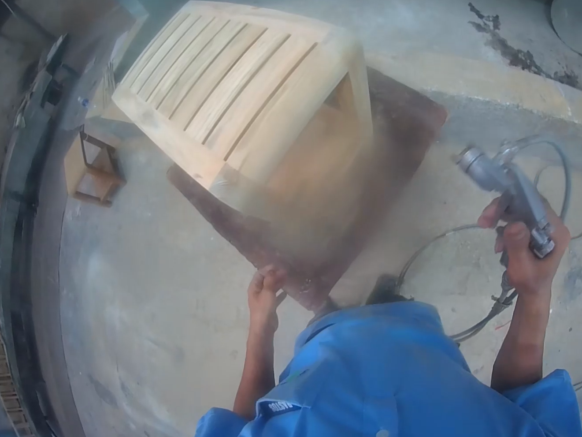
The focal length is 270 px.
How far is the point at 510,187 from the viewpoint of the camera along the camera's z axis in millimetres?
166

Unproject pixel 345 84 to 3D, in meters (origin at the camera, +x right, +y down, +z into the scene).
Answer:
(0.085, -0.225, 0.410)

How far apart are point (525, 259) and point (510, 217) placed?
0.043 m

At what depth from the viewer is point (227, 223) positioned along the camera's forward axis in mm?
843

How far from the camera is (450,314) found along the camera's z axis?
1134mm

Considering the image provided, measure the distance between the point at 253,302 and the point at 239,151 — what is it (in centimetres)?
28.4

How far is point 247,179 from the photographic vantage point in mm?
339

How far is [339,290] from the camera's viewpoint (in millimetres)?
1294

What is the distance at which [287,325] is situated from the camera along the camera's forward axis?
144.4 centimetres

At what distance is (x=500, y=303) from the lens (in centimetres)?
34.5

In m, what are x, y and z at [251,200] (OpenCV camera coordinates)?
(-0.051, -0.023, 0.345)

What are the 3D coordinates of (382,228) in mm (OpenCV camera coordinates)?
(463, 51, 1322)

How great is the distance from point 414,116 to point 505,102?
1.795 feet

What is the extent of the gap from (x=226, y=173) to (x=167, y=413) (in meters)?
2.262

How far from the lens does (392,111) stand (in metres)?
0.750

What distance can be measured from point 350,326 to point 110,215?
7.902ft

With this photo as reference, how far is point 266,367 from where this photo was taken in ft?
1.431
